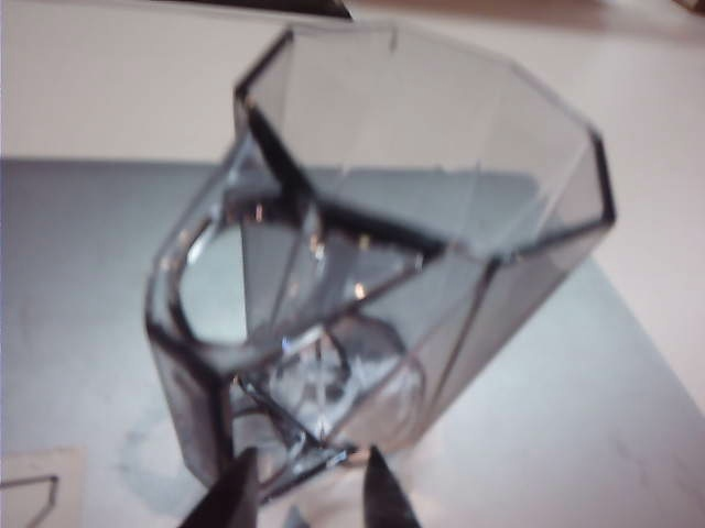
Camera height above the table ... 15 cm.
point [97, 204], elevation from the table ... 0 cm.
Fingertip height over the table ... 6 cm.
